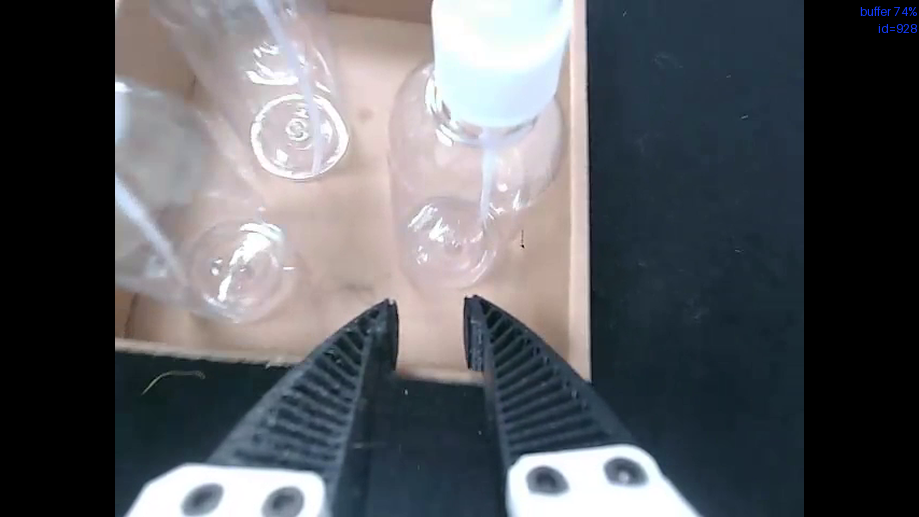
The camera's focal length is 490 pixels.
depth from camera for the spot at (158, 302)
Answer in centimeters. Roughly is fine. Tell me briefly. I'd estimate 17 centimeters.
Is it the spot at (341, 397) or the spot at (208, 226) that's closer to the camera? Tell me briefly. The spot at (341, 397) is closer.
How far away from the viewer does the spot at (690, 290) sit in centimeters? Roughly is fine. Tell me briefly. The depth is 19 centimeters.
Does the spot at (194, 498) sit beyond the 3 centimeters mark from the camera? Yes
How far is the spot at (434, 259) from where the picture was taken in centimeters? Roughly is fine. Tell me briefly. Maybe 19 centimeters.
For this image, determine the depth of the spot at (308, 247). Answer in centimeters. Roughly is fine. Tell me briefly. 19 centimeters or so.
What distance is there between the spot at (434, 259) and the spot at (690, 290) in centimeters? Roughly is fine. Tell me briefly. roughly 10 centimeters
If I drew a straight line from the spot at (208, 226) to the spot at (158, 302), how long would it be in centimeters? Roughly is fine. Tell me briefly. I get 3 centimeters.
